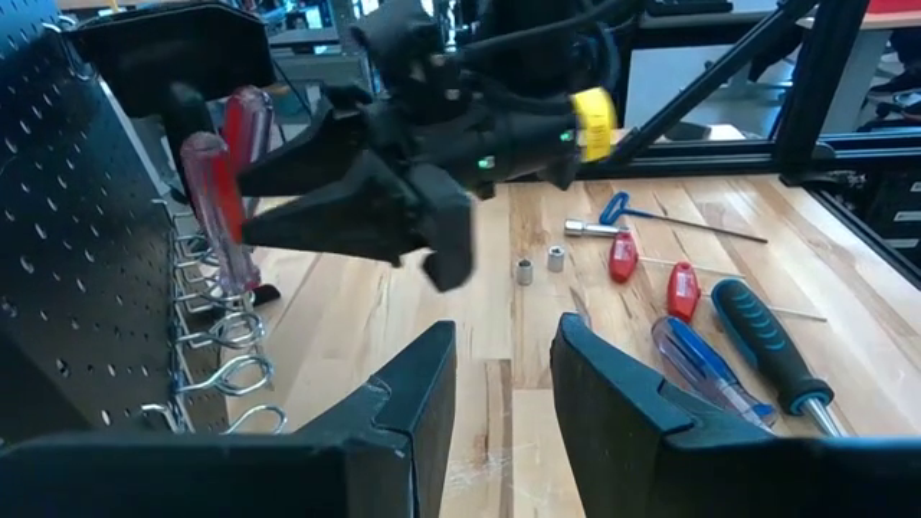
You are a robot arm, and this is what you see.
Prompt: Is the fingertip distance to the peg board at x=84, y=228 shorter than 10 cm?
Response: no

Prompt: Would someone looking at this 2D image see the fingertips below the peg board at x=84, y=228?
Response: yes

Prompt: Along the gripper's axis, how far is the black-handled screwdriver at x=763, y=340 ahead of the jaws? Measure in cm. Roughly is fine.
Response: 20

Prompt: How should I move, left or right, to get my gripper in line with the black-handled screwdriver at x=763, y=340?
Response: right

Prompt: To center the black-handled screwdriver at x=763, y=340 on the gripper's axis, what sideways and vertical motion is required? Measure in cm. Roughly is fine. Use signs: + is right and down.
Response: [21, 11]

